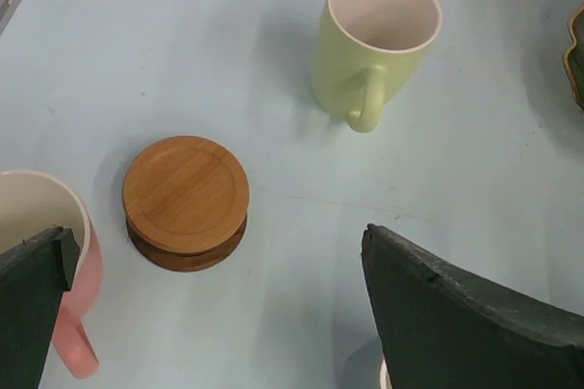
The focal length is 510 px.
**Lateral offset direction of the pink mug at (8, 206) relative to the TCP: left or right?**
Left, no doubt.

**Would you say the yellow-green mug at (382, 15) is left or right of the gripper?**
For the yellow-green mug at (382, 15), it's right.

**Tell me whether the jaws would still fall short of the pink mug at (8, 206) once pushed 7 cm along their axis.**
yes

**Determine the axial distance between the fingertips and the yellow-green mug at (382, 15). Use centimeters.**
27.0 cm along the approach axis.

